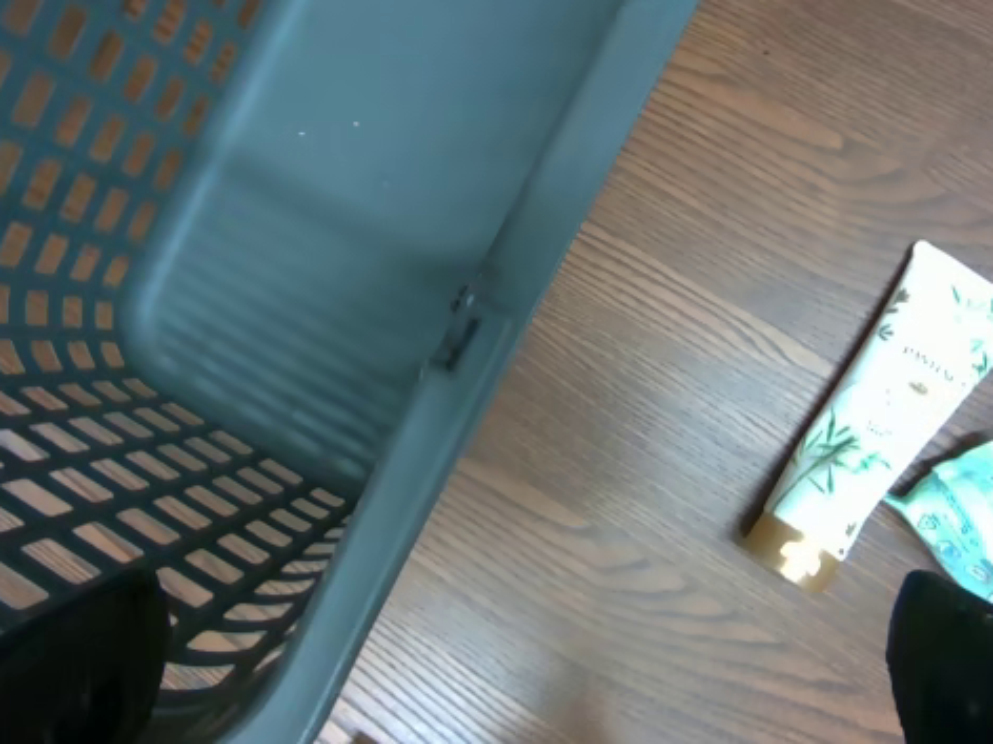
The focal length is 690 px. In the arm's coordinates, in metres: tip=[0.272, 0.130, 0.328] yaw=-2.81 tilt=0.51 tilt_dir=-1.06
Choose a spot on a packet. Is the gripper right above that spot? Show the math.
Packet: at (975, 509)
Where the gripper would land: (568, 448)
Error right in the picture ≈ 0.227 m
Error up in the picture ≈ -0.028 m
Picture right, in the arm's axes = (cos(yaw), sin(yaw)) = (cos(-2.81), sin(-2.81)) = (-0.946, -0.326)
Picture up, in the arm's axes = (-sin(yaw), cos(yaw)) = (0.326, -0.946)
Move = error right * picture right + error up * picture up = 0.227 * (-0.946, -0.326) + (-0.028) * (0.326, -0.946) = (-0.224, -0.048) m
Target = tip + move = (0.272, 0.130) + (-0.224, -0.048) = (0.048, 0.082) m
Length of the move = sqrt((-0.224)^2 + (-0.048)^2) = 0.229 m
Lined up (within 0.02 m)? 0.229 >= 0.02, so no
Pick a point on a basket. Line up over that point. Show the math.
Basket: at (217, 196)
Where the gripper would land: (568, 448)
Error right in the picture ≈ -0.239 m
Error up in the picture ≈ 0.165 m
Picture right, in the arm's axes = (cos(yaw), sin(yaw)) = (cos(-2.81), sin(-2.81)) = (-0.946, -0.326)
Picture up, in the arm's axes = (-sin(yaw), cos(yaw)) = (0.326, -0.946)
Move = error right * picture right + error up * picture up = -0.239 * (-0.946, -0.326) + 0.165 * (0.326, -0.946) = (0.280, -0.078) m
Target = tip + move = (0.272, 0.130) + (0.280, -0.078) = (0.552, 0.052) m
Length of the move = sqrt(0.280^2 + (-0.078)^2) = 0.291 m
Already lined up (within 0.02 m)? 0.291 >= 0.02, so no
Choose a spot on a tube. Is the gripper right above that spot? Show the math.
Tube: at (951, 322)
Where the gripper would land: (568, 448)
Error right in the picture ≈ 0.221 m
Error up in the picture ≈ 0.077 m
Picture right, in the arm's axes = (cos(yaw), sin(yaw)) = (cos(-2.81), sin(-2.81)) = (-0.946, -0.326)
Picture up, in the arm's axes = (-sin(yaw), cos(yaw)) = (0.326, -0.946)
Move = error right * picture right + error up * picture up = 0.221 * (-0.946, -0.326) + 0.077 * (0.326, -0.946) = (-0.184, -0.145) m
Target = tip + move = (0.272, 0.130) + (-0.184, -0.145) = (0.088, -0.015) m
Length of the move = sqrt((-0.184)^2 + (-0.145)^2) = 0.234 m
Lined up (within 0.02 m)? 0.234 >= 0.02, so no
